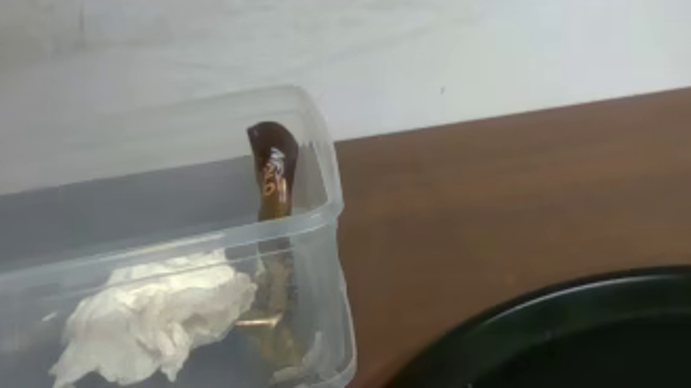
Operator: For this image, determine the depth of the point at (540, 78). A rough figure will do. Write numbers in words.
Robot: sixty-two centimetres
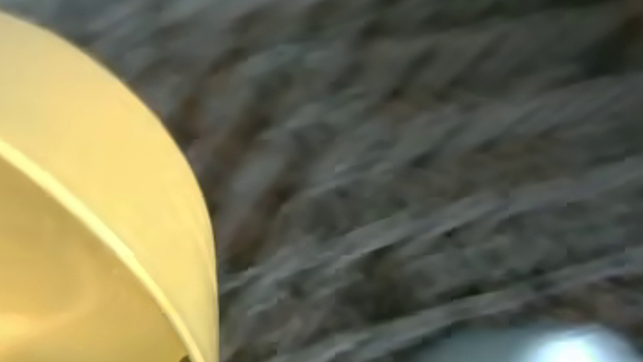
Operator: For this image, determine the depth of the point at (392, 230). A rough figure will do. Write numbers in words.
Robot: thirty-nine centimetres
